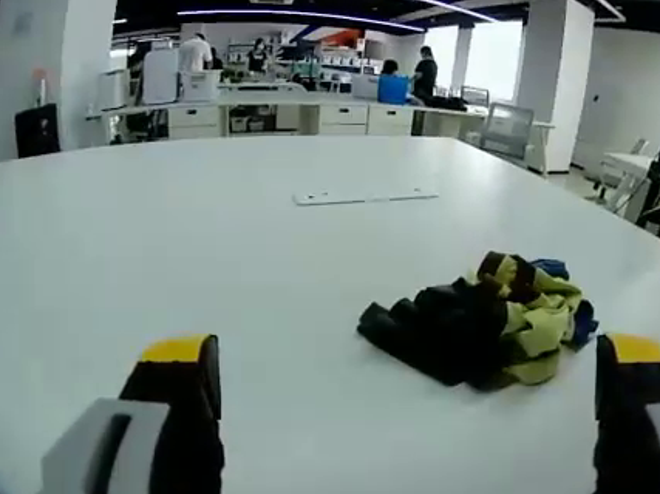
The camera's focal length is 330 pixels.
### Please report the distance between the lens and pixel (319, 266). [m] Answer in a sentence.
From the lens, pixel (319, 266) is about 0.435 metres away.

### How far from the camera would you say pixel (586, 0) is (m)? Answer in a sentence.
The camera is separated from pixel (586, 0) by 2.426 metres.

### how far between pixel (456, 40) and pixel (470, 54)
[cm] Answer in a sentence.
The distance separating pixel (456, 40) and pixel (470, 54) is roughly 42.5 centimetres.

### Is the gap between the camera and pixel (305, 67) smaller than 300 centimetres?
no

